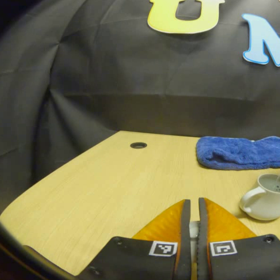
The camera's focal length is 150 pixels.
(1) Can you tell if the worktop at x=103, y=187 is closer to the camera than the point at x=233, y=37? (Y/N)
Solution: Y.
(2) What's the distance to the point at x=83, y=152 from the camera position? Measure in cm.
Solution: It's roughly 77.7 cm from the lens.
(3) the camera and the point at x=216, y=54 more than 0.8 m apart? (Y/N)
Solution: N.
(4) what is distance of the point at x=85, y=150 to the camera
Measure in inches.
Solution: Its depth is about 30.2 in.
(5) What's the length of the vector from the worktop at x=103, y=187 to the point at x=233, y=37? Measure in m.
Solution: That's roughly 0.737 m.
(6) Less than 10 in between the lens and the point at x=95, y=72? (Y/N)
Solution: N.
